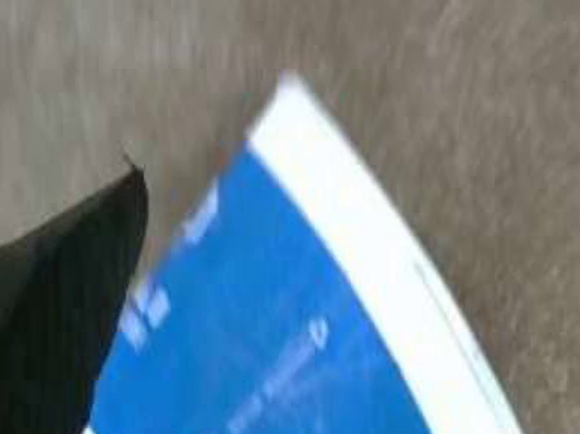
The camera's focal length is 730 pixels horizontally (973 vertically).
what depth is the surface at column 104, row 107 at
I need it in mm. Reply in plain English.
The distance between the lens and the surface at column 104, row 107 is 315 millimetres.
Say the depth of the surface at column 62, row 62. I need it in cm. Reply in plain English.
The surface at column 62, row 62 sits 32.5 centimetres from the camera.
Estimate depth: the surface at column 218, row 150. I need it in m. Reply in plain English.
In camera coordinates, the surface at column 218, row 150 has a depth of 0.300 metres.
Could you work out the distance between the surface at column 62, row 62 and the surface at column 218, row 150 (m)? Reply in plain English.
From the surface at column 62, row 62 to the surface at column 218, row 150 it is 0.078 metres.
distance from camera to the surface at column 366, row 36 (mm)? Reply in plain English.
The range from the camera to the surface at column 366, row 36 is 299 millimetres.
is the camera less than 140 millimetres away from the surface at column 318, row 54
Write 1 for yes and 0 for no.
0
